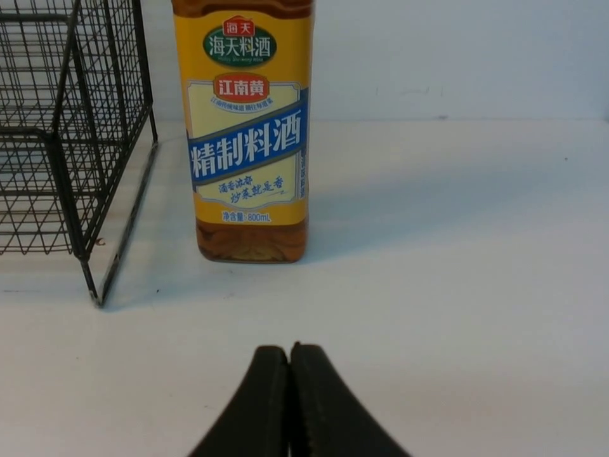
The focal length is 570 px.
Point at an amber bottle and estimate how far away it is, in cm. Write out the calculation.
Pixel: (248, 126)
Endpoints: (186, 131), (307, 131)
Span in the image = 307 - 186 = 121 px
True span ≈ 7.1 cm
Depth = focal length · true span / span in the image = 570 · 7.1 / 121 = 33.4 cm
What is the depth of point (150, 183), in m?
0.482
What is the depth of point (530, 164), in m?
0.498
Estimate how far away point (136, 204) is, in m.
0.453
